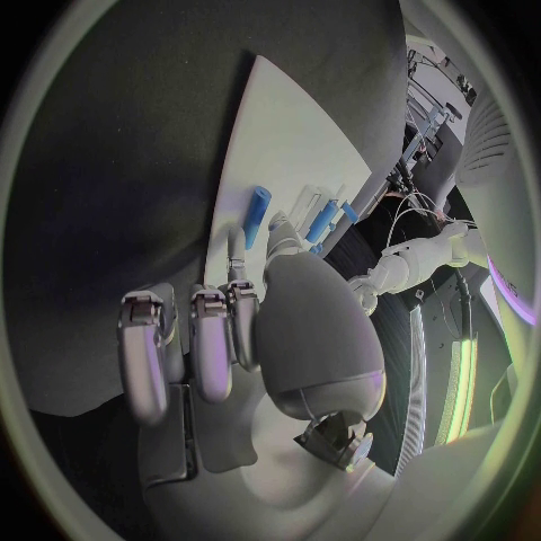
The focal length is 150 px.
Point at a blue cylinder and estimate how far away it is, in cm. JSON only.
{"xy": [324, 219], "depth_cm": 19.6}
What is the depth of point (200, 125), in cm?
6.1
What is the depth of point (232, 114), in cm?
6.7
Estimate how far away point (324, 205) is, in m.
0.18
